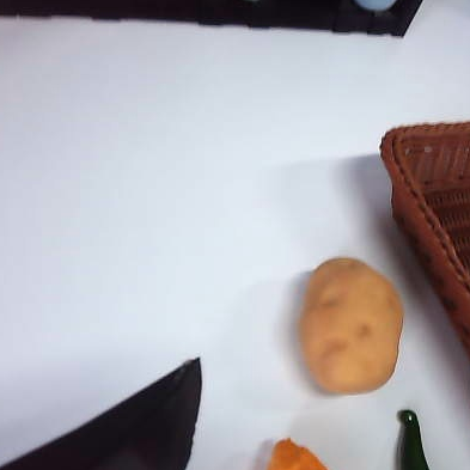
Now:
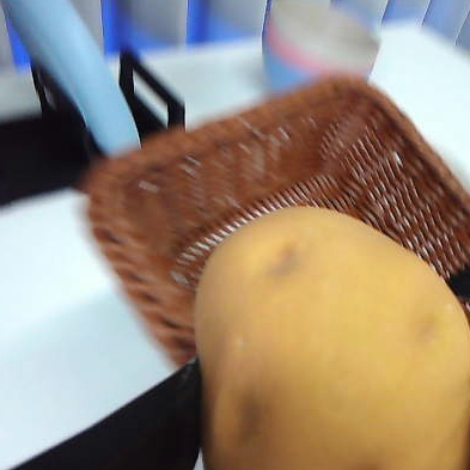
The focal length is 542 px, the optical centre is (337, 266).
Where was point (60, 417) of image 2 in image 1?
[307, 206]
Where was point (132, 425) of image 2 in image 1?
on the gripper
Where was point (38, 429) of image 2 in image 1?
[292, 210]
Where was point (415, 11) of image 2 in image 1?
out of view
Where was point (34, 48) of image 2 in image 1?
out of view
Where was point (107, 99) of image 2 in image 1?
out of view
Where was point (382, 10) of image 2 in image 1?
out of view
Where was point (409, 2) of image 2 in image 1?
out of view
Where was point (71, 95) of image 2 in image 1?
out of view
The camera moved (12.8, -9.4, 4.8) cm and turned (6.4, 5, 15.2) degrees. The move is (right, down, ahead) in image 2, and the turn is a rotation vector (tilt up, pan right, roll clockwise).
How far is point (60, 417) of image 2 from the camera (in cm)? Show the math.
In image 1: (307, 206)
Lens distortion: small
With the camera's turn undone = (307, 206) rotated by (-6.4, -5, -15.2) degrees = (253, 282)
Shift in x = 253 - 60 = 193 px
Pixels from centre = 253 - 337 = -84 px
Depth = (focal length * move right - pixels from centre * move ahead) / shift = (542 * 12.8 - (-84) * 4.8) / 193 = (6937.6 - (-403.2)) / 193 = 7340.8 / 193 = 38.0 cm
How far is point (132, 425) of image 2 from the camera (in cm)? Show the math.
In image 1: it moves with the camera, so can't triangulate
Estimated depth ~ 9.6 cm
